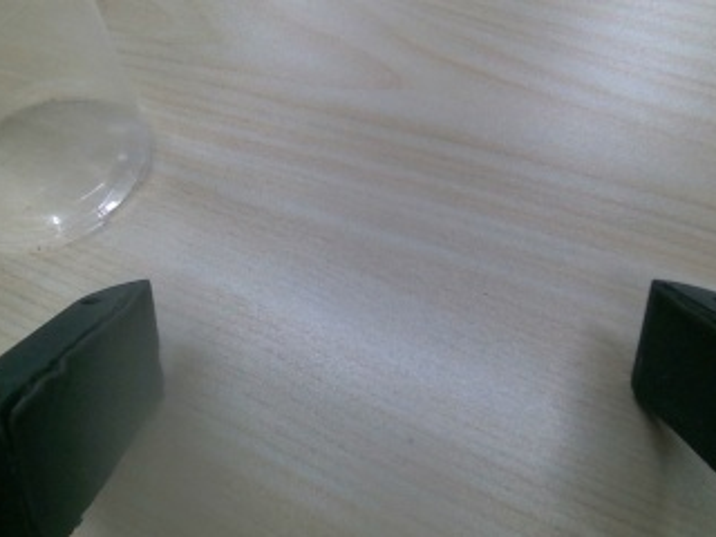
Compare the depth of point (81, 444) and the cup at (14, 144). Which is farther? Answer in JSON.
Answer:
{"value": "cup at (14, 144)"}
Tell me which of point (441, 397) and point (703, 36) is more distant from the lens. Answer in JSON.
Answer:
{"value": "point (703, 36)"}
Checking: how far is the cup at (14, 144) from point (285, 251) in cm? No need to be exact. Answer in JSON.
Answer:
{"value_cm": 7}
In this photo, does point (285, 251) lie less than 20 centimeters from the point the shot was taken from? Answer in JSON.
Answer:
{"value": true}
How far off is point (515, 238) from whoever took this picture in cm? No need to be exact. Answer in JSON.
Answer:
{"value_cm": 12}
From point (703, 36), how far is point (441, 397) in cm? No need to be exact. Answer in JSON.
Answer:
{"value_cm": 14}
